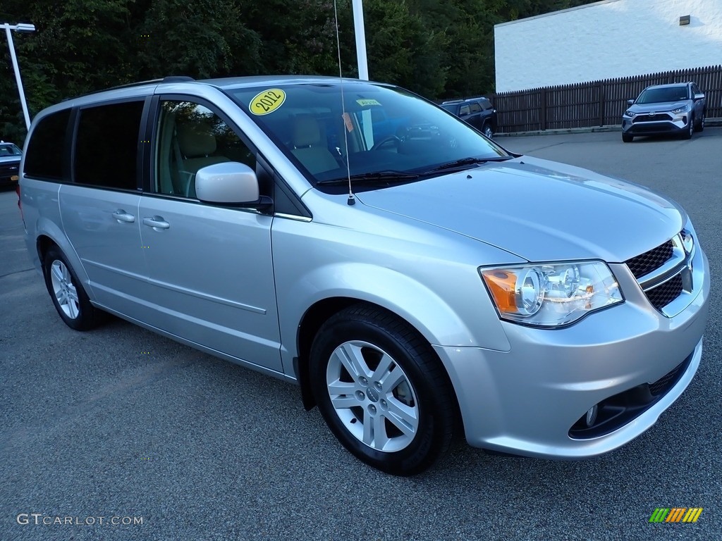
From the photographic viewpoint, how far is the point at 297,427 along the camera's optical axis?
10.5ft

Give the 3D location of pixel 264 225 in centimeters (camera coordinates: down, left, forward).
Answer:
(-22, 46, 287)

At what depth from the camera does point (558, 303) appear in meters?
2.19

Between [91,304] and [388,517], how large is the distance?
10.6 feet

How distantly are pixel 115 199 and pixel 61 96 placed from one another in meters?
27.8

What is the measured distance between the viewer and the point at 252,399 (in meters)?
3.55

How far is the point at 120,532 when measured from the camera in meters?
2.50

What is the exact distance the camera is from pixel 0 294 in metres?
6.34

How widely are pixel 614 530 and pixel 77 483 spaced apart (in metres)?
2.35

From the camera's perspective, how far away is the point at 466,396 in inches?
90.5

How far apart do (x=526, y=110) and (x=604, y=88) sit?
3.39 m

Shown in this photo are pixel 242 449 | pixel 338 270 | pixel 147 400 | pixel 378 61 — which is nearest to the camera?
pixel 338 270

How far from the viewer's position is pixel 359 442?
109 inches

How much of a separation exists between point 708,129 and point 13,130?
88.0 ft

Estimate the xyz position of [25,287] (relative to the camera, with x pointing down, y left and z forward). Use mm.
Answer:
(181, 3669, 6609)

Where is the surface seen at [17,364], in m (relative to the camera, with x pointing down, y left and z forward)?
(0.68, 2.48, 4.37)

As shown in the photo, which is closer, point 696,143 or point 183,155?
point 183,155

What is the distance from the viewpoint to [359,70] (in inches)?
374

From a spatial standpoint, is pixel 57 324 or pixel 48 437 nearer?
pixel 48 437

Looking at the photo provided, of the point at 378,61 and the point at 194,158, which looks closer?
the point at 194,158

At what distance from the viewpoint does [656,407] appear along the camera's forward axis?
7.88 ft

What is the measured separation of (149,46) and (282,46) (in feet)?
25.8

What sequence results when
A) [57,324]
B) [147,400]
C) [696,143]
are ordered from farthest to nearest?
[696,143] > [57,324] > [147,400]
